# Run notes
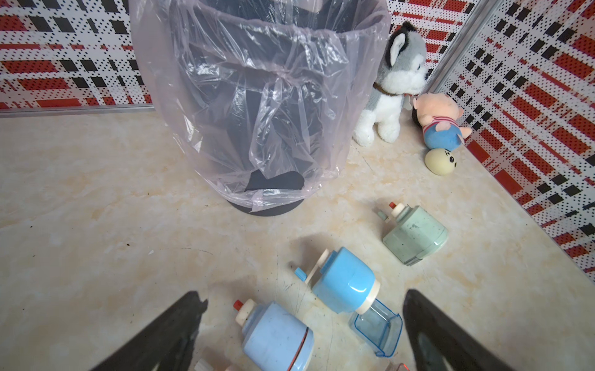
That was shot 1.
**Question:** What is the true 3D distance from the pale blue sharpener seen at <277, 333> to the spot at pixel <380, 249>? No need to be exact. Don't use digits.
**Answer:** Twenty-four centimetres.

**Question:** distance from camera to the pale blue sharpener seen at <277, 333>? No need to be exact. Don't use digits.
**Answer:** Twenty-one centimetres.

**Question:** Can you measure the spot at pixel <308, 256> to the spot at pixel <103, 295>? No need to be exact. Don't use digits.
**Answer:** Twenty-eight centimetres.

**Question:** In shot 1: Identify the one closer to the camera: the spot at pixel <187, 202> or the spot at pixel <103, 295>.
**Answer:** The spot at pixel <103, 295>.

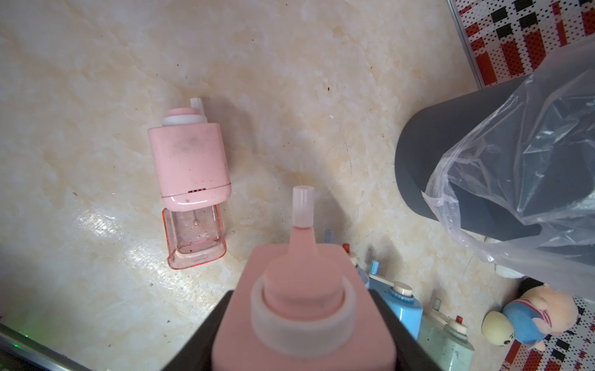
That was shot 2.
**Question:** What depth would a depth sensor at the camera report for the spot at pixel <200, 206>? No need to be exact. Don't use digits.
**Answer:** Eighteen centimetres.

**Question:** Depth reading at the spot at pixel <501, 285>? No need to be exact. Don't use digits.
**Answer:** Fifty-three centimetres.

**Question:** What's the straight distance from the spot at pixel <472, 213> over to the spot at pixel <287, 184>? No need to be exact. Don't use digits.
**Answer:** Twenty-three centimetres.

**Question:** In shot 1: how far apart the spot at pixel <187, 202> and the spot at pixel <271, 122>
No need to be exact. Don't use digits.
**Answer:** Twenty-six centimetres.

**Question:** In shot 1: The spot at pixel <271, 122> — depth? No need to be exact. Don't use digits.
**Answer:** Twenty centimetres.

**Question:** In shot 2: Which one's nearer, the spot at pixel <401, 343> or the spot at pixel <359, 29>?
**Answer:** The spot at pixel <401, 343>.

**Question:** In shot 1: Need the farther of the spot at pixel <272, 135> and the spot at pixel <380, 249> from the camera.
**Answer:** The spot at pixel <380, 249>.

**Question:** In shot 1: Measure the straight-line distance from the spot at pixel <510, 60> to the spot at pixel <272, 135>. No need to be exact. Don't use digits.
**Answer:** Seventy-four centimetres.

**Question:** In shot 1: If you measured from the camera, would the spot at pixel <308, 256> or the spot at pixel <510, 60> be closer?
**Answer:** The spot at pixel <308, 256>.

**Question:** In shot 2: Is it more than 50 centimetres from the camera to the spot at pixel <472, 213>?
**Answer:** No.

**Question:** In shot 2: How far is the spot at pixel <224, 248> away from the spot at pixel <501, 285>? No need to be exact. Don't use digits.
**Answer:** Sixty-eight centimetres.

